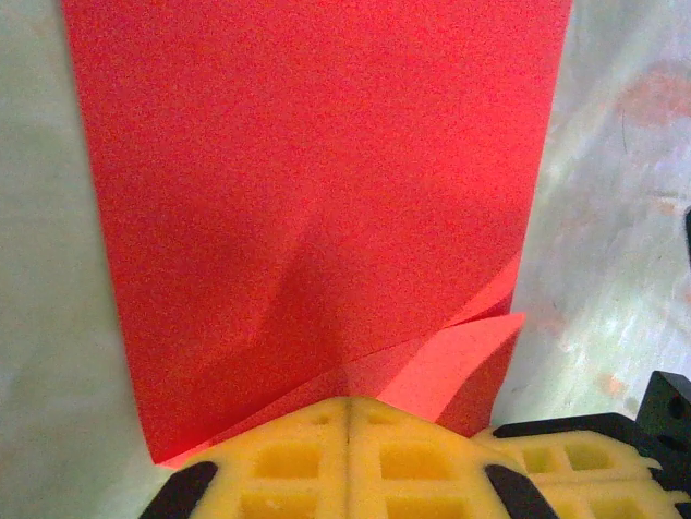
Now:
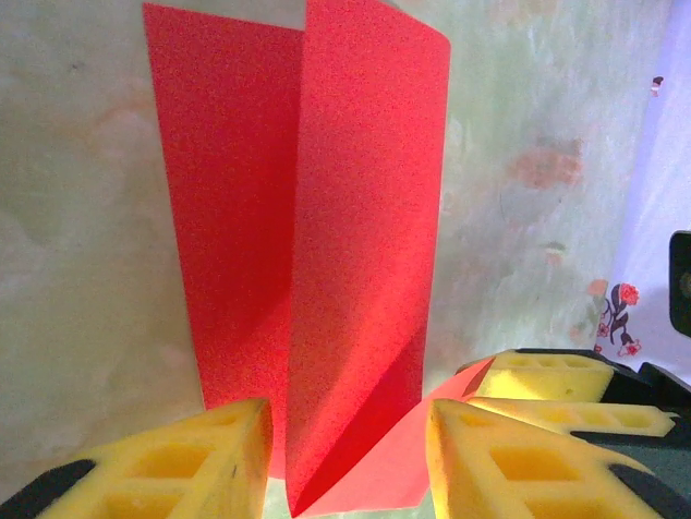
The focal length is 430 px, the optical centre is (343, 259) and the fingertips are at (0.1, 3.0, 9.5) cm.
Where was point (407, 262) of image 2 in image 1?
[496, 201]
